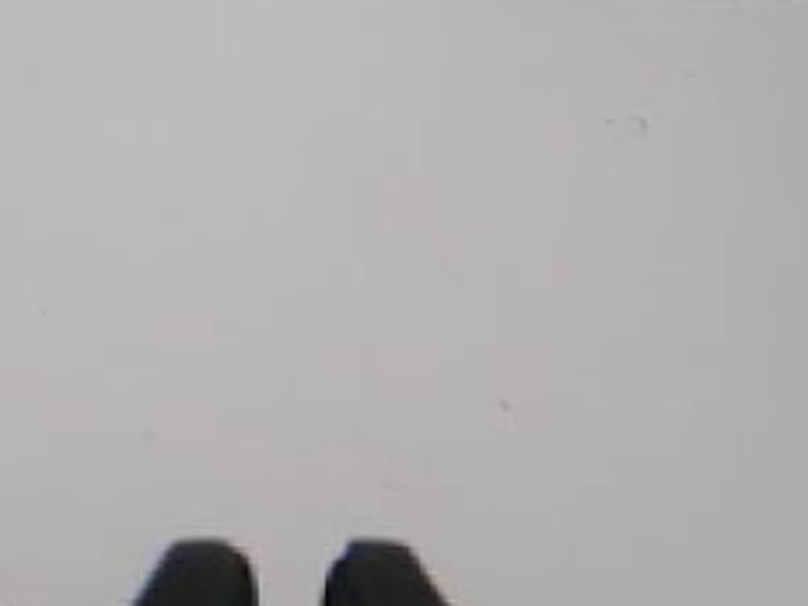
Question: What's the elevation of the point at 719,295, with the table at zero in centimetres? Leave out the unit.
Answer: 0.0

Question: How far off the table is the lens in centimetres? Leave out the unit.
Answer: 27.2

